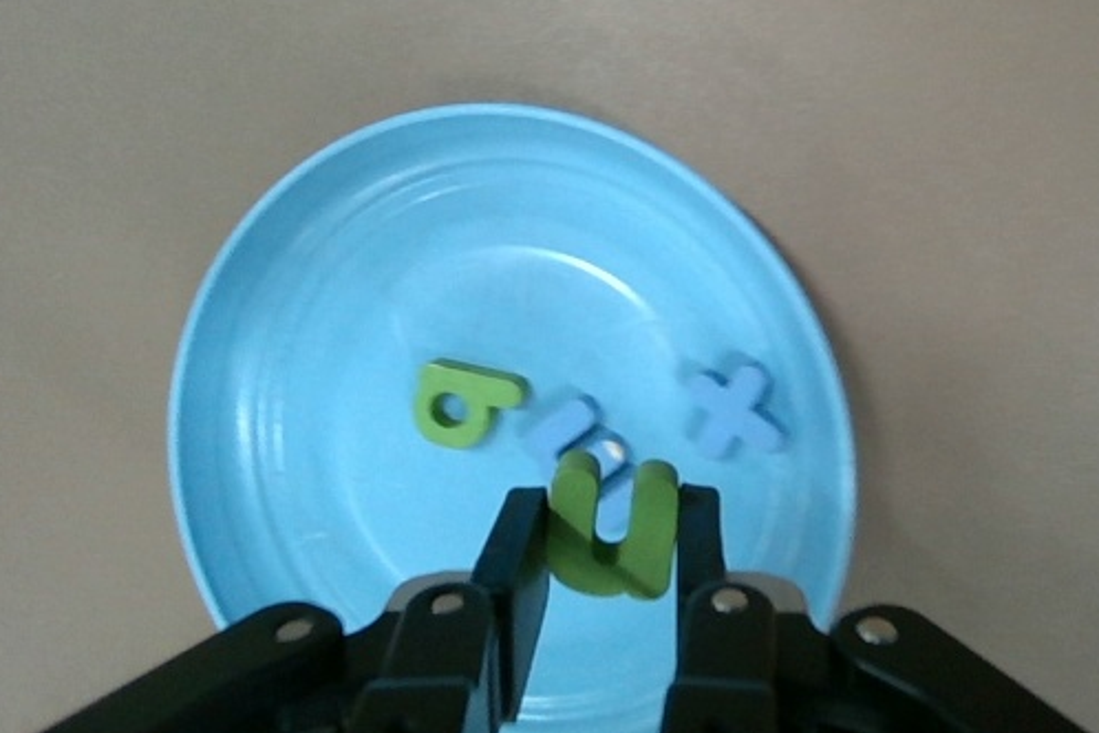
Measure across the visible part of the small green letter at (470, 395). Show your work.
Actual span ≈ 2.4 cm
Edge pixels: (460, 446), (476, 366)
Span in pixels = √((476 − 460)² + (446 − 366)²) = 82 px
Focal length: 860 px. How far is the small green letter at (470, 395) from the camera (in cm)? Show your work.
Depth = focal length × actual span ÷ span in pixels = 860 × 2.4 ÷ 82 = 25.2 cm
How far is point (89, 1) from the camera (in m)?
0.281
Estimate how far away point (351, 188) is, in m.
0.247
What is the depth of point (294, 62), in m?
0.268
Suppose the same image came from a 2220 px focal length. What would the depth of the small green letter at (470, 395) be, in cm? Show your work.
Depth = focal length × actual span ÷ span in pixels = 2220 × 2.4 ÷ 82 = 65.0 cm
